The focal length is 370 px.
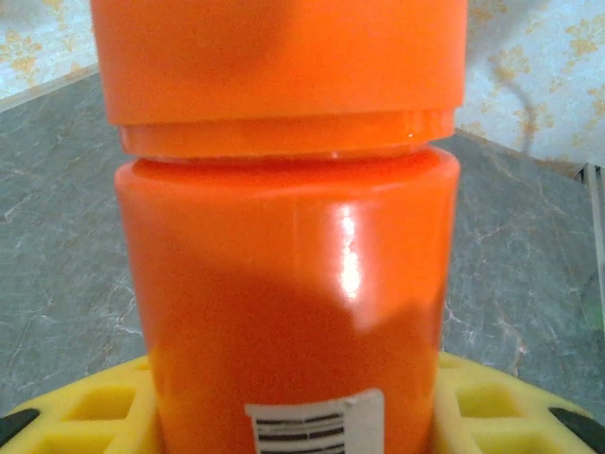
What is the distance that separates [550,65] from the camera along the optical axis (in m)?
0.524

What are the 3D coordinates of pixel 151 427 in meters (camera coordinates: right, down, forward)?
(-0.025, 0.034, 0.062)

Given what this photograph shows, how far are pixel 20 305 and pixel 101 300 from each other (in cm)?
5.9

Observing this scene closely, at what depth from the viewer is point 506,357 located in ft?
1.066

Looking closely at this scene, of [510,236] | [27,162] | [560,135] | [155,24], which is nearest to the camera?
[155,24]

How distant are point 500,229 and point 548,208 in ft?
0.330

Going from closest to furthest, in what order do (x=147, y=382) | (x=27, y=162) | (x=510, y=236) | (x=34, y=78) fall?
(x=147, y=382) < (x=27, y=162) < (x=510, y=236) < (x=34, y=78)

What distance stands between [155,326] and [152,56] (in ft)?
0.129

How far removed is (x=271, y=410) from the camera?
5.5cm

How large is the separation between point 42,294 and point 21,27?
0.379 m

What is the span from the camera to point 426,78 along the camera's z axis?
0.049m

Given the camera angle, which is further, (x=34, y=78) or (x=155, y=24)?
(x=34, y=78)

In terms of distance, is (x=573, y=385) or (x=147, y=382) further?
(x=573, y=385)

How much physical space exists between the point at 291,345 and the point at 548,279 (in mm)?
439

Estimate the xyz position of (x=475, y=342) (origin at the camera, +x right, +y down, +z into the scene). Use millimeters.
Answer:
(158, 103, 330)

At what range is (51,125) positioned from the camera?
1.462 ft

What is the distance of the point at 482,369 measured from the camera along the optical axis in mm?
74

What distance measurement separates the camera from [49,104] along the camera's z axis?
0.473m

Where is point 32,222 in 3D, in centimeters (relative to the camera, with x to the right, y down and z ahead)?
(-24.9, -0.5, 34.5)

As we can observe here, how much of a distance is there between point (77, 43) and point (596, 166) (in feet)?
2.649

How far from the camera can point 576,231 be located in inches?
18.04

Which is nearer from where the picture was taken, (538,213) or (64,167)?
(64,167)

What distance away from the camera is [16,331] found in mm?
277
